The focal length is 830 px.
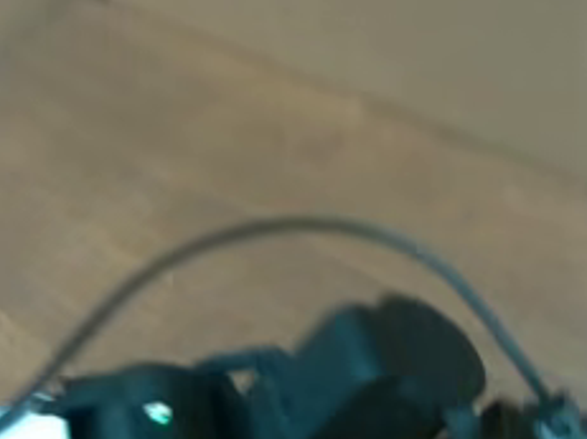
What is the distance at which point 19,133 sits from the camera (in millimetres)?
975

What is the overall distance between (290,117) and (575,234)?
0.319 metres

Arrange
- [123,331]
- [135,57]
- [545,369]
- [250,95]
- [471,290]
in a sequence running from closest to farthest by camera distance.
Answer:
1. [545,369]
2. [471,290]
3. [123,331]
4. [250,95]
5. [135,57]

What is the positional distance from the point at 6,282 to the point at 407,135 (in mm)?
418

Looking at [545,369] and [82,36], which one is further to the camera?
[82,36]

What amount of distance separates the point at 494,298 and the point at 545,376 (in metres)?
0.080

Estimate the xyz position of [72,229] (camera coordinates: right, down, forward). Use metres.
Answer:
(-0.221, 0.012, 0.844)

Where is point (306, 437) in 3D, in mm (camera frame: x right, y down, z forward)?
(5, 85, 316)

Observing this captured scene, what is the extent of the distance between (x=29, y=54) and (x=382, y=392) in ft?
2.928

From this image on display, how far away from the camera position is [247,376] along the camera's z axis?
14.33 inches

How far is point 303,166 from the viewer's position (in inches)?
31.50

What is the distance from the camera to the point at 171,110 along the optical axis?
3.006 feet

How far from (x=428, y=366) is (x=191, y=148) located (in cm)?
58.6

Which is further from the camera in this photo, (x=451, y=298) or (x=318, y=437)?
(x=451, y=298)

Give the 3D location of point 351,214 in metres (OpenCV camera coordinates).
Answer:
(0.054, -0.003, 0.743)

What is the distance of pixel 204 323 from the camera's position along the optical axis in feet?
2.348

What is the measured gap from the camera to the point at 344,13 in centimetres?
76.1

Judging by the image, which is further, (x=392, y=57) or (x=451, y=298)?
(x=392, y=57)

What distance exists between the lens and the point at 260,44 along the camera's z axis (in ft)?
2.988

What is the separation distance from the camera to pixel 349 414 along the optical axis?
1.014 ft

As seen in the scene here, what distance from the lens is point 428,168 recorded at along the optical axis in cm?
75.0

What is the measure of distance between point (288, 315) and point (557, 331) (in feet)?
0.722

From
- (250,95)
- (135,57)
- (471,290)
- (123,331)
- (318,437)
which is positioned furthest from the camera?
(135,57)
